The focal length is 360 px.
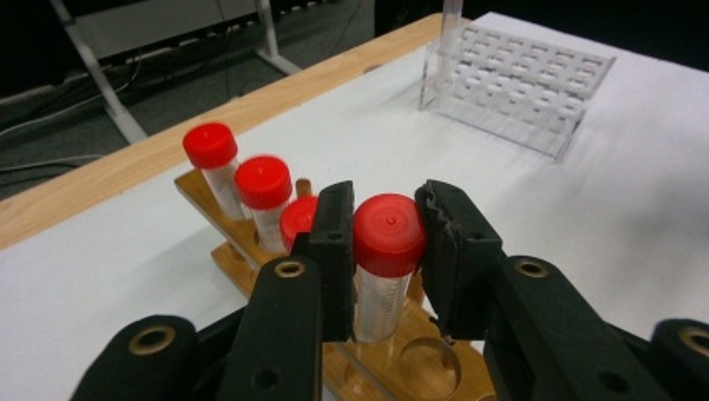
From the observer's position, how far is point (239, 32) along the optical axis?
2100 millimetres

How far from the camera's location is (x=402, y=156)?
0.350 m

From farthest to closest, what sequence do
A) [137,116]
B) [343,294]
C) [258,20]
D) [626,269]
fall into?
[258,20] → [137,116] → [626,269] → [343,294]

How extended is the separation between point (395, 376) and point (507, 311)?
80 millimetres

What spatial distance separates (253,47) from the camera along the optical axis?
1954 mm

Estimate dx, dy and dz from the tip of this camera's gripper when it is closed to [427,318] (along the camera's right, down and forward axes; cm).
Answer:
(1.9, 4.0, 3.2)

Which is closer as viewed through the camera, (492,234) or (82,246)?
(492,234)

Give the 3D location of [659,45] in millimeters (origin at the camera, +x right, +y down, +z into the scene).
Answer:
(684, -349, 809)

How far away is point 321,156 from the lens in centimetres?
35.2

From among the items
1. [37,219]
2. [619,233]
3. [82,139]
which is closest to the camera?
[619,233]

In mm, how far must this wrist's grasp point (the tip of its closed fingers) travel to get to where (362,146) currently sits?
256

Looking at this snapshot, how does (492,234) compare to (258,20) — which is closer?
(492,234)

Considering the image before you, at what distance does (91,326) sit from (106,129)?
1525 millimetres

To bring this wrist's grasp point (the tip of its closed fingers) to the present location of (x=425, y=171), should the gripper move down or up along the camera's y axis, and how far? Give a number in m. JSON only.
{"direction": "up", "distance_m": 0.035}

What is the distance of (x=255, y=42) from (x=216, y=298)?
6.700ft

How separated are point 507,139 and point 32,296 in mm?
414

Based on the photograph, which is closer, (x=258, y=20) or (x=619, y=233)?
(x=619, y=233)

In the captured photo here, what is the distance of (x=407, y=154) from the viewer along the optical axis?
351mm

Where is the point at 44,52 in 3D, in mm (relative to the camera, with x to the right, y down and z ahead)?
(-1384, -663, 1609)

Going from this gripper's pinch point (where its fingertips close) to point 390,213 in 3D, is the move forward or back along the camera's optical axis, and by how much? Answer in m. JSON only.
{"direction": "back", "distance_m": 0.028}

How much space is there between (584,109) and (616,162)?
0.079 metres

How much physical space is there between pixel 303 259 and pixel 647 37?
3.537 feet

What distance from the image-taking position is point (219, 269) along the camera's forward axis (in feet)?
0.868

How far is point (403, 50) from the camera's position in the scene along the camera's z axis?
552 millimetres

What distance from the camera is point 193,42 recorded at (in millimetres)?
2001

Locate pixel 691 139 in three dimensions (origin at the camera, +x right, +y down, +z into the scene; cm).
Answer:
(33.4, -6.1, 35.8)

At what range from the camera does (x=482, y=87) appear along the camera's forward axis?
34.3 centimetres
